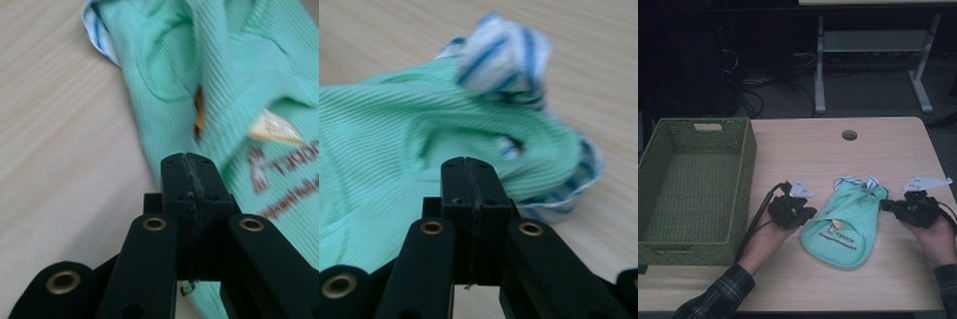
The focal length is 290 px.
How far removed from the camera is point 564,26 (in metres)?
0.25

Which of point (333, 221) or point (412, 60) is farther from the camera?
point (412, 60)

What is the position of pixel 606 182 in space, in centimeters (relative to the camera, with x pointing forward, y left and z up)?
(17.1, -7.0, -1.3)

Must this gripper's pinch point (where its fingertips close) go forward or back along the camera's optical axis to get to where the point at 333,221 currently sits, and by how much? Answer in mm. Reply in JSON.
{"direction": "forward", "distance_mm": 24}

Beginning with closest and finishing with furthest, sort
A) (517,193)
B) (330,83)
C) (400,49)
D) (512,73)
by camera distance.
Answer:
(512,73), (517,193), (330,83), (400,49)

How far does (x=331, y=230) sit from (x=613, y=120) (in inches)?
7.06

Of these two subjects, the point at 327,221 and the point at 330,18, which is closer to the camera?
the point at 327,221

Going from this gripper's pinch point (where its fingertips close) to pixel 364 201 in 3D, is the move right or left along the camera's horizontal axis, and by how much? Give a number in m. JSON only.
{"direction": "left", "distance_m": 0.049}

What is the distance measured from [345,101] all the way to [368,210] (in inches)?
2.34

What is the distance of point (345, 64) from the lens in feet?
0.73

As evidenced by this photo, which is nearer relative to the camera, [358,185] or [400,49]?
[358,185]

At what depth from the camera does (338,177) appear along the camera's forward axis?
13.7 cm

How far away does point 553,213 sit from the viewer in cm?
14.3

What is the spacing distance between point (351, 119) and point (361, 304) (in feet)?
0.39

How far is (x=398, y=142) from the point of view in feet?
0.50

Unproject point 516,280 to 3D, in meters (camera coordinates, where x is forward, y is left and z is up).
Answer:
(0.069, -0.008, -0.028)

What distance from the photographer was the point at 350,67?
0.22 m

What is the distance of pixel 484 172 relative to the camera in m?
0.09

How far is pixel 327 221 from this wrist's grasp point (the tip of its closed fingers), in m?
0.08

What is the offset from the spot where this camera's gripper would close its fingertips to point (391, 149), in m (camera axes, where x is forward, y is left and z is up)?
(0.037, 0.038, 0.012)

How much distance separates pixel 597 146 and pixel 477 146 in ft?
0.25

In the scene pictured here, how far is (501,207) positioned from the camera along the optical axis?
0.07 m

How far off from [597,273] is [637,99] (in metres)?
0.12

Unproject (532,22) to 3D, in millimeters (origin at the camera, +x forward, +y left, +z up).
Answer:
(258, -45, 119)

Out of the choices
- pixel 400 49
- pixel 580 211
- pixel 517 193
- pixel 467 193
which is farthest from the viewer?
pixel 400 49

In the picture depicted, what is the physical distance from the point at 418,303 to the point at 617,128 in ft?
0.59

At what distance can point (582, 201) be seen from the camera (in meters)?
0.17
